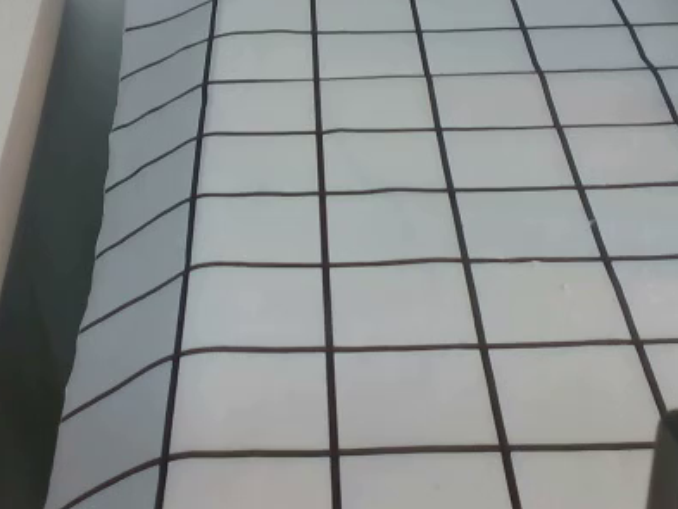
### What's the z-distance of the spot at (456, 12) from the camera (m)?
Around 0.496 meters

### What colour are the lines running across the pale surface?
Black

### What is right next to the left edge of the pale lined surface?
A dark grey-green strip is next to its left edge.

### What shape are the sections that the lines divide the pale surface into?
The sections are four-sided, like squares or rectangles.

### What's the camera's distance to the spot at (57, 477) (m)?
Around 0.313 meters

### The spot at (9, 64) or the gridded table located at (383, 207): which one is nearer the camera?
The gridded table located at (383, 207)

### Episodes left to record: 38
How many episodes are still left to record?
38 episodes

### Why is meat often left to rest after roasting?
Resting helps the meat keep its juices when it is cut.

